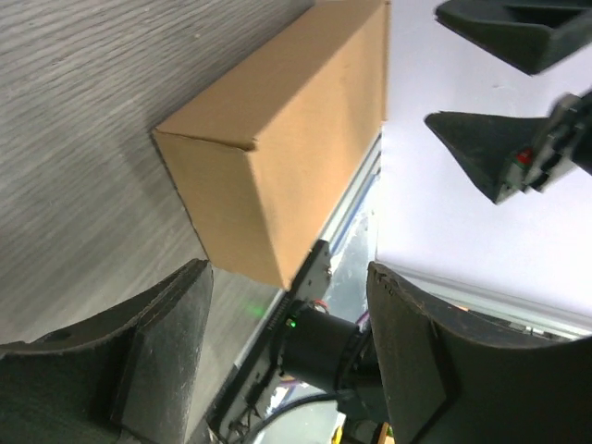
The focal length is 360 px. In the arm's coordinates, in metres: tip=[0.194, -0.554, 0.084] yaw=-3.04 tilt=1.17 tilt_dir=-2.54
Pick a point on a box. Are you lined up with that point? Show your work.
Box: at (264, 152)
Going straight down, the gripper lands at: (164, 236)
Gap right in the image ≈ 0.012 m
Gap up in the image ≈ 0.044 m
Image right, in the arm's axes = (cos(yaw), sin(yaw)) = (cos(-3.04), sin(-3.04)) = (-0.995, -0.101)
Image up, in the arm's axes = (-sin(yaw), cos(yaw)) = (0.101, -0.995)
Move = gap right × image right + gap up × image up = 0.012 × (-0.995, -0.101) + 0.044 × (0.101, -0.995) = (-0.007, -0.045) m
Goal = tip + move = (0.194, -0.554) + (-0.007, -0.045) = (0.187, -0.599) m
Distance to move = √((-0.007)² + (-0.045)²) = 0.046 m
Lined up (within 0.02 m)? 0.046 ≥ 0.02, so no
